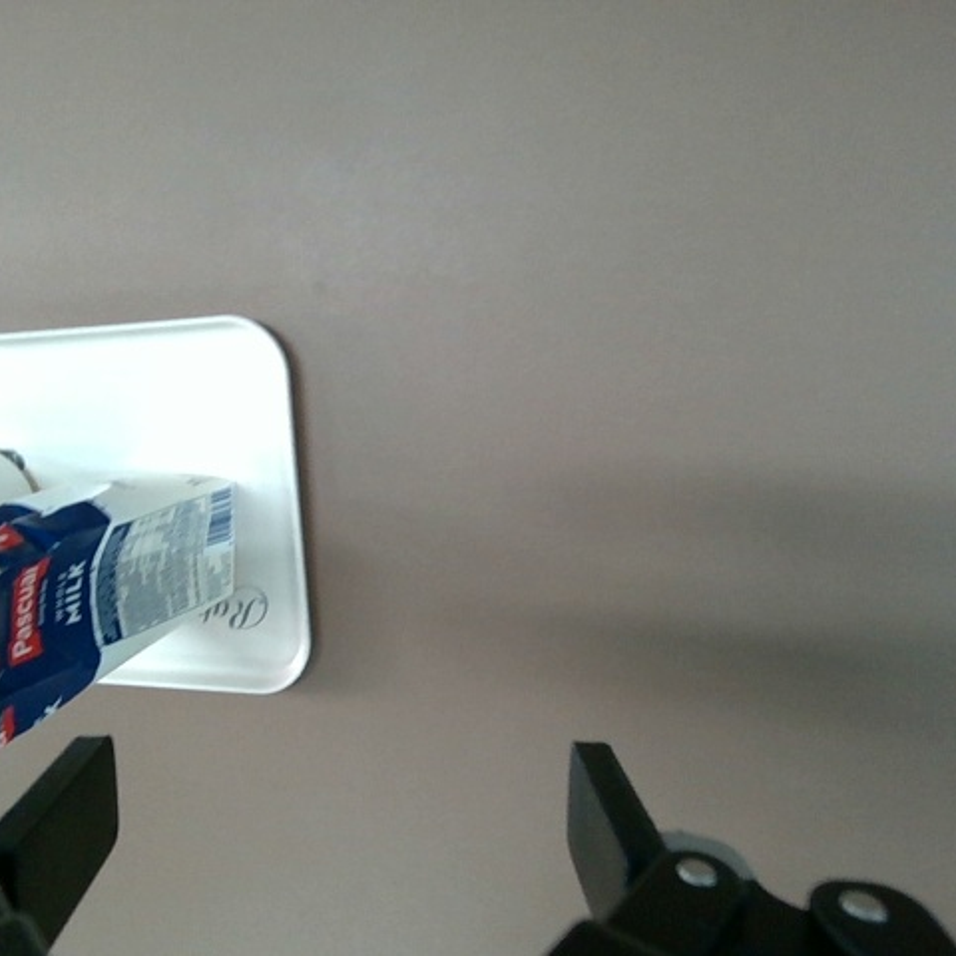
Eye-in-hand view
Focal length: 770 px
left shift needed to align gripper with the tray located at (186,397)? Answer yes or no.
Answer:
Yes
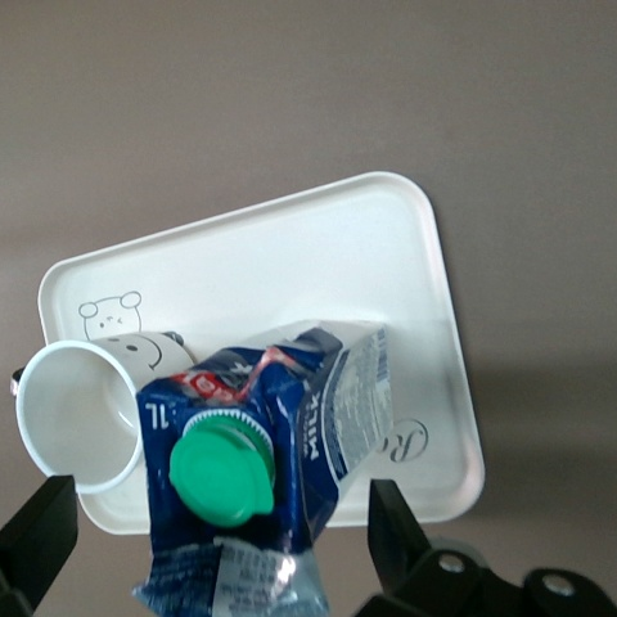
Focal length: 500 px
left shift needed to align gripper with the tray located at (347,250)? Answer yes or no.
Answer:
No
